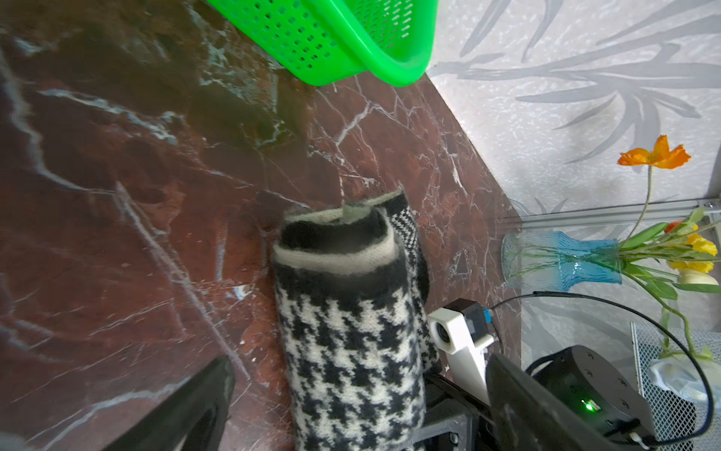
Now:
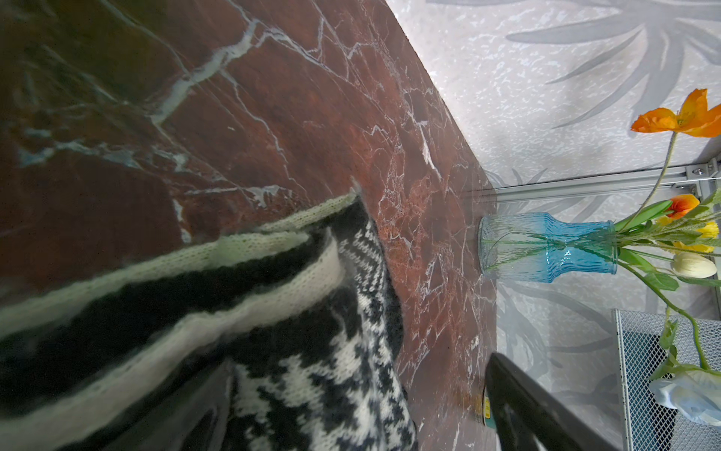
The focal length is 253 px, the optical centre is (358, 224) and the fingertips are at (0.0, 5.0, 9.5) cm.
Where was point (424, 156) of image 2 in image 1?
[454, 177]
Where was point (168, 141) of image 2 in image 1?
[339, 152]
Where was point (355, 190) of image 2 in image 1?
[401, 188]
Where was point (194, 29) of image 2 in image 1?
[348, 107]
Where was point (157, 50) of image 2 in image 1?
[338, 116]
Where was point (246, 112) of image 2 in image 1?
[364, 142]
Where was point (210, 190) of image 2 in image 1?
[350, 175]
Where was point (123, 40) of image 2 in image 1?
[330, 113]
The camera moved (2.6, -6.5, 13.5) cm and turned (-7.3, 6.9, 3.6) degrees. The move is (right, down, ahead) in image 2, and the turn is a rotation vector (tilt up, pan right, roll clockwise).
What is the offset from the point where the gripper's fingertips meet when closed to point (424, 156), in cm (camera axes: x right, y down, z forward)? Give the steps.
Same point in image 1: (454, 177)
Lens distortion: small
Without the rotation = (454, 177) rotated by (7.3, -6.9, -3.6) degrees = (419, 140)
Parallax in y = 140 - 156 = -16 px
Pixels from centre = 140 - 224 = -84 px
Depth = (focal length * move down - pixels from centre * move ahead) / parallax = (253 * (-6.5) - (-84) * 13.5) / (-16) = (-1644.5 - (-1134)) / (-16) = -510.5 / (-16) = 31.9 cm
Right of the camera ≈ 8.3 cm
Down from the camera ≈ -8.0 cm
From the fingertips = (right, down, depth) - fingertips = (8.3, -8.0, 31.9) - (0.0, 5.0, 9.5) = (8.3, -13.0, 22.4) cm
Would the fingertips close on that exact spot? no
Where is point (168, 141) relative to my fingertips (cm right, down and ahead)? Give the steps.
Same point in image 1: (339, 152)
Lens distortion: small
Without the rotation = (339, 152) rotated by (7.3, -6.9, -3.6) degrees = (300, 116)
Parallax in x = 300 - 168 = 132 px
Pixels from centre = 300 - 358 = -58 px
Depth = (focal length * move right - pixels from centre * move ahead) / parallax = (253 * 2.6 - (-58) * 13.5) / 132 = (657.8 - (-783)) / 132 = 1440.8 / 132 = 10.9 cm
Right of the camera ≈ -8.2 cm
Down from the camera ≈ -3.4 cm
From the fingertips = (right, down, depth) - fingertips = (-8.2, -3.4, 10.9) - (0.0, 5.0, 9.5) = (-8.2, -8.4, 1.4) cm
Would the fingertips close on that exact spot? no
